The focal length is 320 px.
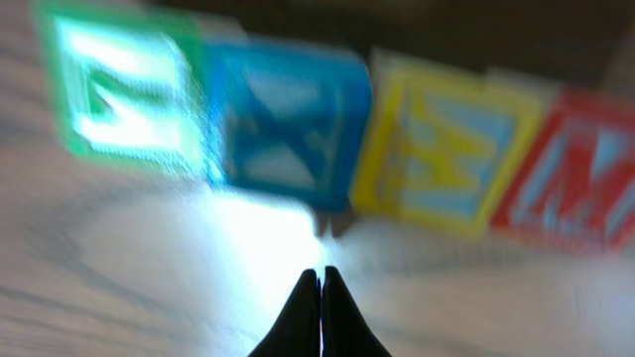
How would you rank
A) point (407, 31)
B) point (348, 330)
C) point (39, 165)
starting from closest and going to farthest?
point (348, 330) < point (407, 31) < point (39, 165)

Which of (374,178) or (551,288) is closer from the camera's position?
(374,178)

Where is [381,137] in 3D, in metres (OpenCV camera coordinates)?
(0.013, -0.007, 0.060)

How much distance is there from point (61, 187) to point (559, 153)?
0.457 feet

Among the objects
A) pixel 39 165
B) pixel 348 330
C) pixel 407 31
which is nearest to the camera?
pixel 348 330

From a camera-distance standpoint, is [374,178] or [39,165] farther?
[39,165]

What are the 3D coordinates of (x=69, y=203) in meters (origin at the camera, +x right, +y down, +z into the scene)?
(-0.083, 0.009, 0.109)

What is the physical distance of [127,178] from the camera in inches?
4.07

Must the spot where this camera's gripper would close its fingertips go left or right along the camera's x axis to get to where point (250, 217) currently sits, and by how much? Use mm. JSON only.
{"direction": "left", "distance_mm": 21}

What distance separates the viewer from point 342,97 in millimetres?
57

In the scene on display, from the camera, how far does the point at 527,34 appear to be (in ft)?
0.26

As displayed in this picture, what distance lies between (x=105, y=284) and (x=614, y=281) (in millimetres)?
184

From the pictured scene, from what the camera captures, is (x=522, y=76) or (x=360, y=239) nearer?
(x=522, y=76)

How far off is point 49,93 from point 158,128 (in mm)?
59

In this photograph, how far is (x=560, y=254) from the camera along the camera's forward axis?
0.350 ft

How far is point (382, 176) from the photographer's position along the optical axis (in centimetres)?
6.4

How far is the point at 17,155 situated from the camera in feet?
0.34

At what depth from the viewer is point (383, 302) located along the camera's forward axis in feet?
0.39

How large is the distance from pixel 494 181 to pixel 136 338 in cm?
14.7

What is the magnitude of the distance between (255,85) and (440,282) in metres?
0.10

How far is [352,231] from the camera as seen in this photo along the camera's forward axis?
0.352 feet

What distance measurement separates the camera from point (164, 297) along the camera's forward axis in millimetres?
124

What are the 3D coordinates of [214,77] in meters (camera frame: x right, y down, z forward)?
(-0.018, -0.017, 0.056)

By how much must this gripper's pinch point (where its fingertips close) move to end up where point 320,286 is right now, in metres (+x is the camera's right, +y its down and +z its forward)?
(0.002, -0.004, -0.005)

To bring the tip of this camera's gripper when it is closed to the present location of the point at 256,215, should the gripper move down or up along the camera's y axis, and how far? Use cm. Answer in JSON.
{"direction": "up", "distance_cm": 2.2}

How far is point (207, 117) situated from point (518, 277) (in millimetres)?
114

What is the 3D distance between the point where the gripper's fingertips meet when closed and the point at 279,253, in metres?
0.02
